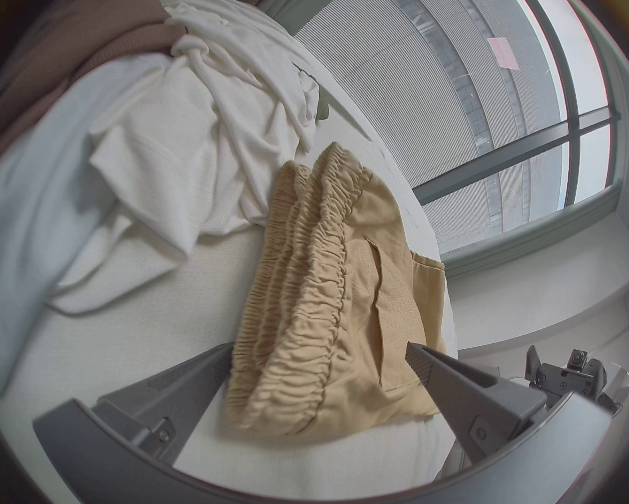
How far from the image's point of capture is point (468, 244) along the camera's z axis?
1387 millimetres

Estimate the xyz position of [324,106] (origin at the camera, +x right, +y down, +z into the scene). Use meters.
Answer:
(0.013, -0.208, 0.218)

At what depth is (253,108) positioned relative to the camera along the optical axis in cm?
8.9

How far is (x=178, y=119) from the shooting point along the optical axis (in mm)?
56

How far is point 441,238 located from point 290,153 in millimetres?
1793

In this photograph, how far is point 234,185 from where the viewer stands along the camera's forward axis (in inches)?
3.51

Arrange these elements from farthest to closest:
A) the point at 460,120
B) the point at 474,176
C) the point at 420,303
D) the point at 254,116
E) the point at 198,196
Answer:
the point at 474,176, the point at 460,120, the point at 420,303, the point at 254,116, the point at 198,196

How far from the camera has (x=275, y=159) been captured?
0.355 ft

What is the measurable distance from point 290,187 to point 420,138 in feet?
4.320

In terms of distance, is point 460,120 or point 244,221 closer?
point 244,221

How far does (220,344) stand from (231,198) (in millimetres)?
73

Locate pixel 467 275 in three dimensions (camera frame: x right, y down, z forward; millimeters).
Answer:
(1640, 238, 1565)

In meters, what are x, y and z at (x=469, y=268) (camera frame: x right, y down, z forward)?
(1.584, 0.162, 1.486)

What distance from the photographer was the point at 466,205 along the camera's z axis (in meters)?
1.158

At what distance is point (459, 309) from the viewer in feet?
4.891

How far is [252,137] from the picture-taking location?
0.286 feet

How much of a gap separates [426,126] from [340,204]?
1.306 meters

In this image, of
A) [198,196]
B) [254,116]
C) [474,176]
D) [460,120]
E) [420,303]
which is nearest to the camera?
[198,196]

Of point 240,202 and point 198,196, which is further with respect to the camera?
point 240,202

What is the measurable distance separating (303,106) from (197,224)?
150 millimetres

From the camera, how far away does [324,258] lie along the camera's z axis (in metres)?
0.079

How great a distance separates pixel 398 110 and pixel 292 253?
4.149ft

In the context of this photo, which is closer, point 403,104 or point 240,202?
point 240,202
